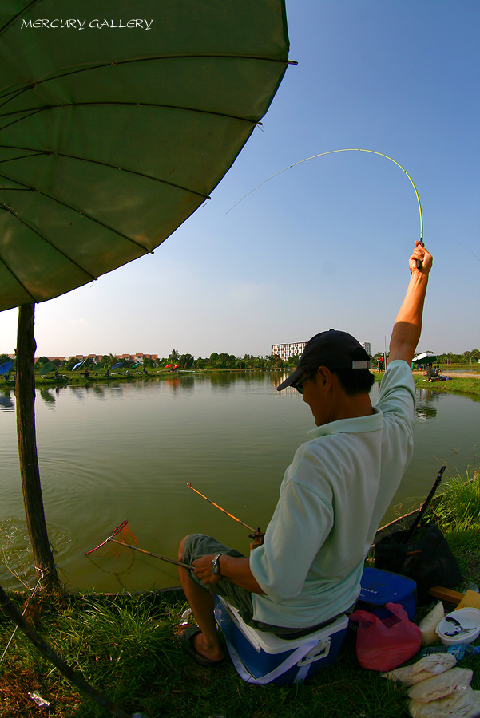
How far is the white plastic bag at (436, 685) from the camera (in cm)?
161.9
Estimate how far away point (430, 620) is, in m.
2.102
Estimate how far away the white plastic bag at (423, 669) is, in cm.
173.3
